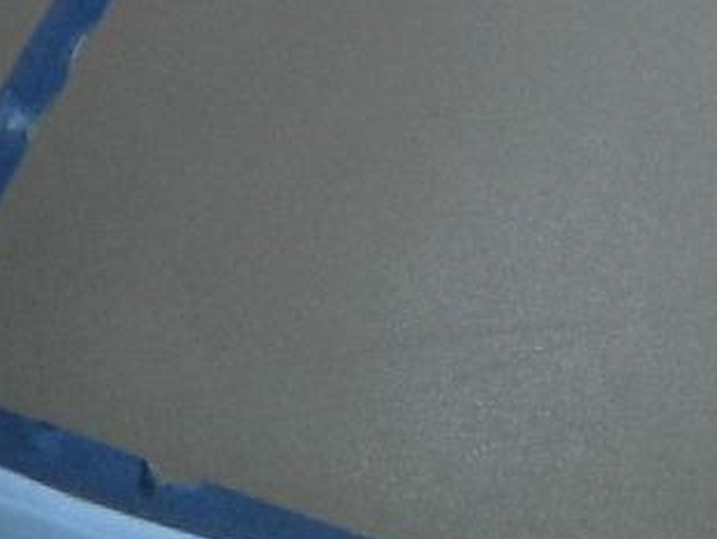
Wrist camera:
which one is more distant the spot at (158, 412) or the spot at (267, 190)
It would be the spot at (267, 190).
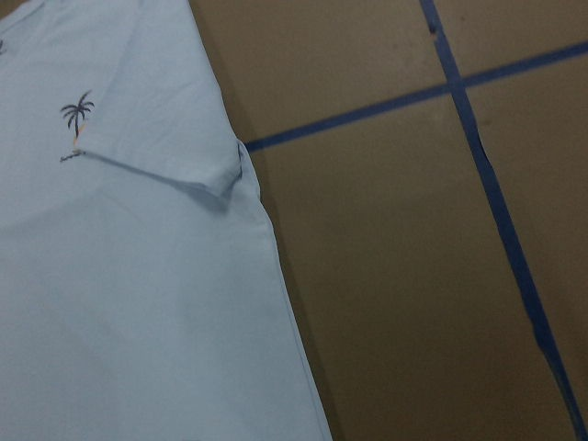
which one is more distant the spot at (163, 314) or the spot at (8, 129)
It would be the spot at (8, 129).
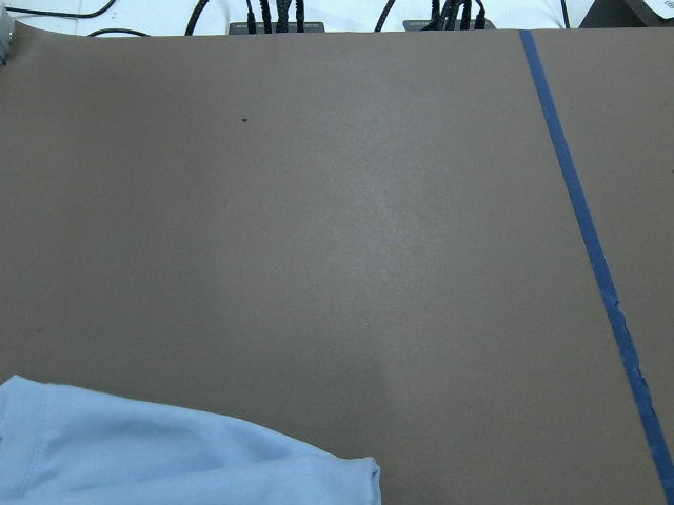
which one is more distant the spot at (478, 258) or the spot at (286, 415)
It would be the spot at (478, 258).
